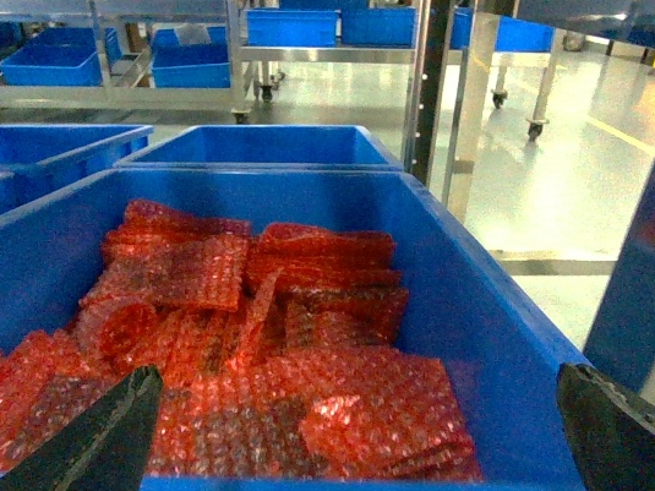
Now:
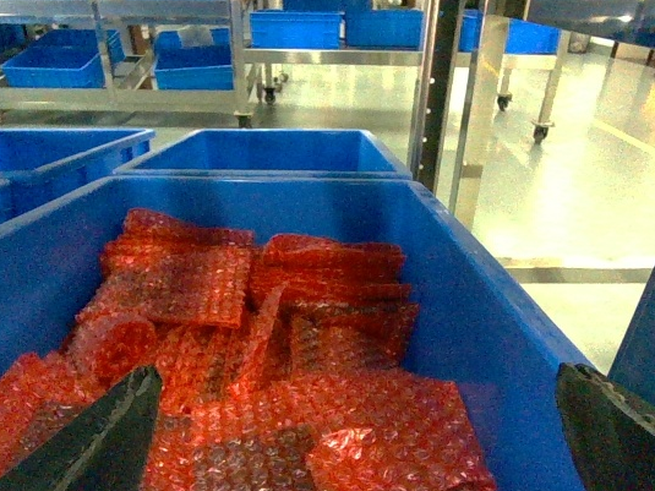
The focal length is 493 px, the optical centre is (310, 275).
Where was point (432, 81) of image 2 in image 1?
[425, 77]
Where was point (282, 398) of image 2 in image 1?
[276, 372]
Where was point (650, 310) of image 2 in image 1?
[618, 288]
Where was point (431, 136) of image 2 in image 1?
[424, 131]
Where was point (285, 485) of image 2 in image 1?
[279, 447]
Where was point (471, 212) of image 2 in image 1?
[464, 206]
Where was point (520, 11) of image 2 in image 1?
[510, 9]
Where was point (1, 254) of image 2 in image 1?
[9, 239]
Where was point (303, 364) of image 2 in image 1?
[297, 344]
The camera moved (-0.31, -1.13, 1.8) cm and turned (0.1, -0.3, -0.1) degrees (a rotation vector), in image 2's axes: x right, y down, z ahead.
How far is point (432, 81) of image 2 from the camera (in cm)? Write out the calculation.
In image 1: (425, 77)
Lens distortion: small
With the camera's turn undone = (425, 77) rotated by (-0.1, 0.3, 0.1) degrees = (428, 78)
Shift in x = 428 - 432 = -4 px, too small to triangulate
Estimated depth: about 76.2 cm
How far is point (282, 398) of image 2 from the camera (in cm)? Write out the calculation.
In image 1: (276, 372)
Lens distortion: small
With the camera's turn undone = (276, 372) rotated by (-0.1, 0.3, 0.1) degrees = (278, 373)
Shift in y = 373 - 398 = -25 px
Pixels from centre = 373 - 275 = 98 px
Depth = (focal length * move down - pixels from centre * move ahead) / shift = (493 * (-1.13) - 98 * 1.8) / (-25) = (-557.09 - 176.4) / (-25) = -733.49 / (-25) = 29.3 cm
